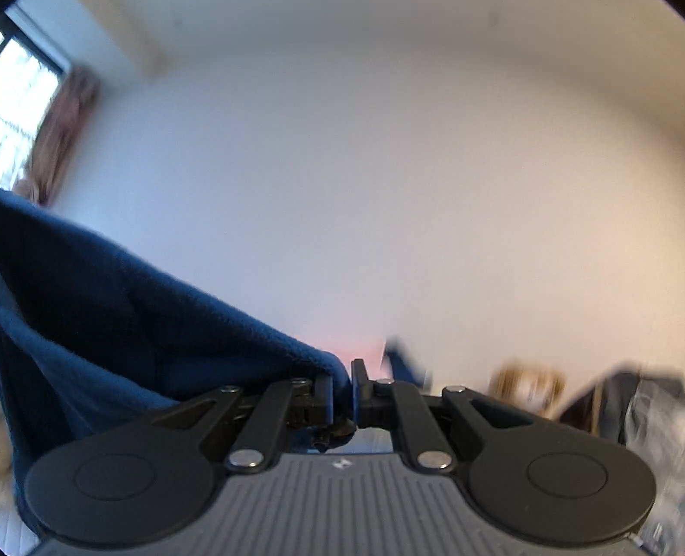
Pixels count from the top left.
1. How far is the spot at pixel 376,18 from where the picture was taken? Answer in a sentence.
Measured from the camera, the spot at pixel 376,18 is 1.149 m away.
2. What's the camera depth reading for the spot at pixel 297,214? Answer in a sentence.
Along the camera's viewing axis, the spot at pixel 297,214 is 1.120 m out.
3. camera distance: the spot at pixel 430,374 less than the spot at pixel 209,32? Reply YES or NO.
YES
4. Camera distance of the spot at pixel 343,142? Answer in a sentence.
The spot at pixel 343,142 sits 1.143 m from the camera.
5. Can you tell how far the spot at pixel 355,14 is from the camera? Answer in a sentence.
The photo places the spot at pixel 355,14 at a depth of 1.144 m.
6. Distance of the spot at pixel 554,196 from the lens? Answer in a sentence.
The camera sees the spot at pixel 554,196 at a depth of 1.032 m.
